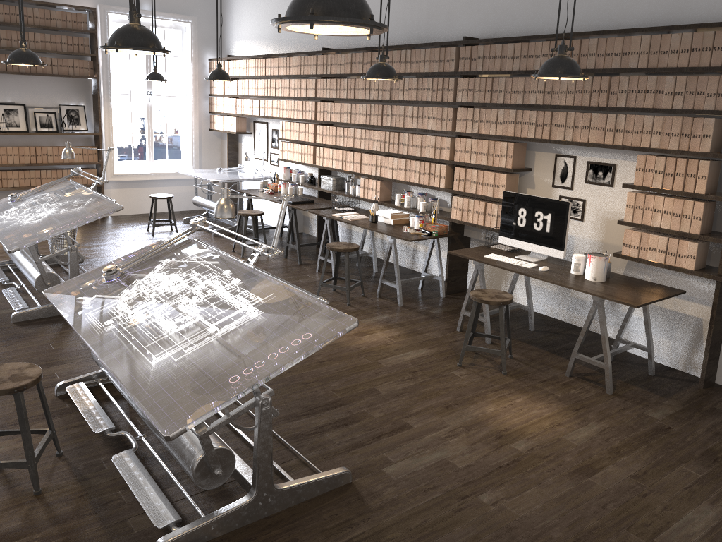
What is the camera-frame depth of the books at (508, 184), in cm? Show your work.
Edges: (501, 173), (501, 198)
Real size across the view ~ 22.0 cm
Size in pixels = 198 - 173 = 25 px
Focal length ~ 620 px
Distance = focal length * real size / size in pixels = 620 * 22.0 / 25 = 545.6 cm
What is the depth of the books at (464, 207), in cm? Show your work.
Edges: (465, 197), (463, 221)
Real size across the view ~ 22.6 cm
Size in pixels = sqrt((465 - 463)**2 + (221 - 197)**2) = 24 px
Distance = focal length * real size / size in pixels = 620 * 22.6 / 24 = 583.8 cm
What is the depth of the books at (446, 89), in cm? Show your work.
Edges: (446, 77), (444, 101)
Real size across the view ~ 22.9 cm
Size in pixels = sqrt((446 - 444)**2 + (101 - 77)**2) = 24 px
Distance = focal length * real size / size in pixels = 620 * 22.9 / 24 = 591.6 cm
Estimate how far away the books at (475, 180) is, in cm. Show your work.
Edges: (473, 169), (473, 193)
Real size across the view ~ 23.1 cm
Size in pixels = 193 - 169 = 24 px
Distance = focal length * real size / size in pixels = 620 * 23.1 / 24 = 596.8 cm
